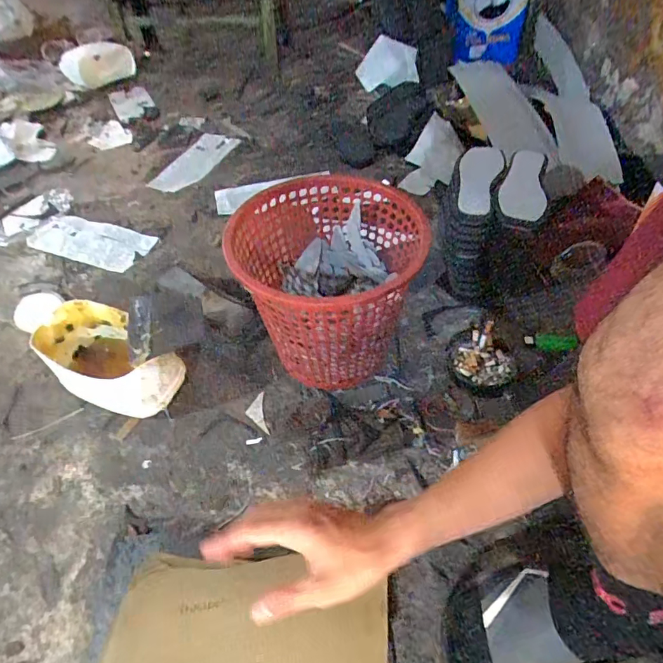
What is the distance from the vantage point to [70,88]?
5.578 feet

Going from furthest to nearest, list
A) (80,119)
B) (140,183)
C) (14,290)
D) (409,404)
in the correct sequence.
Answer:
1. (80,119)
2. (140,183)
3. (14,290)
4. (409,404)

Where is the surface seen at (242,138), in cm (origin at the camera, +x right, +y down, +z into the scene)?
(-24.0, -52.3, 124.2)

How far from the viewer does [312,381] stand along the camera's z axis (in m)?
0.69

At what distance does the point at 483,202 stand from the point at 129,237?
0.75 metres

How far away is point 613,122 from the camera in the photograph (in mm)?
984

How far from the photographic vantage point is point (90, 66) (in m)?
1.75

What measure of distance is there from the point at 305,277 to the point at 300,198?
121mm

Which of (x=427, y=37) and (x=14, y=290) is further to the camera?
(x=427, y=37)

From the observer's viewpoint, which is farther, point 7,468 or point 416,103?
point 416,103

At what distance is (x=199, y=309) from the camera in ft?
2.43

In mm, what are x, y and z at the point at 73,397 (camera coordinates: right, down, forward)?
(-412, 106, 734)

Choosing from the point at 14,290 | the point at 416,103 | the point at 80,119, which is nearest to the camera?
the point at 14,290

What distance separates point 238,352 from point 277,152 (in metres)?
0.83

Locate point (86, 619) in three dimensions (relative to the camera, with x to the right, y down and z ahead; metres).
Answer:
(-0.288, 0.338, 0.539)

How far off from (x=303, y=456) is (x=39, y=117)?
1.46 m

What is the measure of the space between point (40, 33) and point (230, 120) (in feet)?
3.84

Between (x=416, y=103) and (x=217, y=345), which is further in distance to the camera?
(x=416, y=103)

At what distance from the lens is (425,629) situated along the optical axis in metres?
0.50

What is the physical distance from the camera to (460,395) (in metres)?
0.69

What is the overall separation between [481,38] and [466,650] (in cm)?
163.8

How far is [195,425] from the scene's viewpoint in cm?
67.7

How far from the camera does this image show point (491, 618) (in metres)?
0.48
